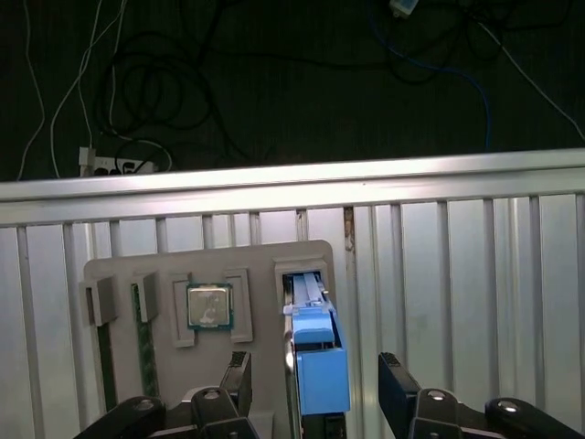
Estimate depth: the slatted metal table seen at (457, 275). (in millimetres)
Answer: About 309mm.
Judging from the image, how far is the grey fixture tray seen at (302, 257) from the disk seen at (320, 351) (millimetres)?
Answer: 152mm
Can you tell me whether the processor chip seen at (208, 306) or the disk seen at (320, 351) is closer to the camera?
Answer: The disk is nearer the lens.
Looking at the picture, what's the actual width of the processor chip seen at (208, 306) (millimetres)?
Answer: Around 37mm, I'd say.
Straight-line distance, the processor chip seen at (208, 306) to the power strip seen at (111, 165) (millimetres)?
Answer: It's about 1004mm.
which one is more distant the power strip seen at (111, 165) or the grey fixture tray seen at (302, 257)
Answer: The power strip is the farther one.
